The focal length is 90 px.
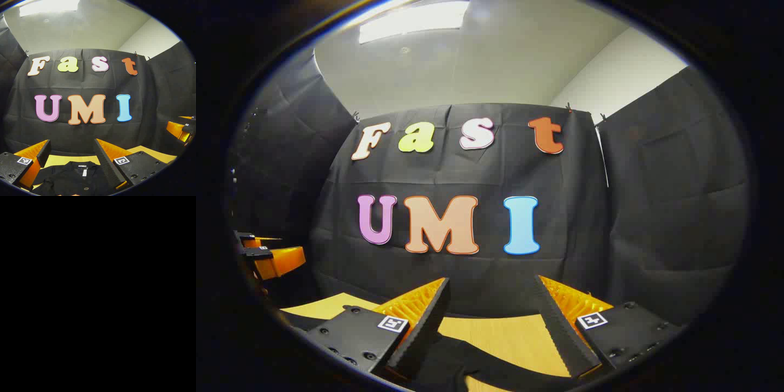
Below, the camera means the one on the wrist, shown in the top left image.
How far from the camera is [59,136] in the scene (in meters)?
0.629

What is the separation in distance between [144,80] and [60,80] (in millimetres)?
895

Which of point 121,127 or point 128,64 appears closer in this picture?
point 121,127

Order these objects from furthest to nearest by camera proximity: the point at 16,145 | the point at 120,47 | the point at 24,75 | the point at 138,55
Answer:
the point at 120,47
the point at 138,55
the point at 24,75
the point at 16,145

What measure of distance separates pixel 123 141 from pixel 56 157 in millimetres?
621

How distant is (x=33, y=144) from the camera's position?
542 millimetres

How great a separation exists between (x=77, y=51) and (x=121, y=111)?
893 mm

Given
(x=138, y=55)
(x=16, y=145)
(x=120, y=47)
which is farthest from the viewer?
(x=120, y=47)

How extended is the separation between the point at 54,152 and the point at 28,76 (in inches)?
38.43

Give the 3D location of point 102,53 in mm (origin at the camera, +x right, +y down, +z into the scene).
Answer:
(89, -605, 916)

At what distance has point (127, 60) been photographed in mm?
922

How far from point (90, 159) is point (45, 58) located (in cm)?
129.0

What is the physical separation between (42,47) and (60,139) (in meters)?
2.349

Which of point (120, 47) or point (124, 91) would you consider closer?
point (124, 91)

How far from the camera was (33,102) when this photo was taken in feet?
2.183

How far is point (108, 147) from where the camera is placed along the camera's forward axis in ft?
0.371

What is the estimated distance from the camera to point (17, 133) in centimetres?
51.4

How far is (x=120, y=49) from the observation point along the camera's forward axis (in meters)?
1.833

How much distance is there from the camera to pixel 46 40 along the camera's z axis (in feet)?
4.330

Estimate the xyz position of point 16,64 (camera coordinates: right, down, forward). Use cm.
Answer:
(-90.1, -46.7, 58.6)

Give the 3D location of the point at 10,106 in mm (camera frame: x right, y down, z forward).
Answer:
(-916, 108, 556)

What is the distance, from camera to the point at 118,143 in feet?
2.325

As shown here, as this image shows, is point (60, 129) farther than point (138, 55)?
No
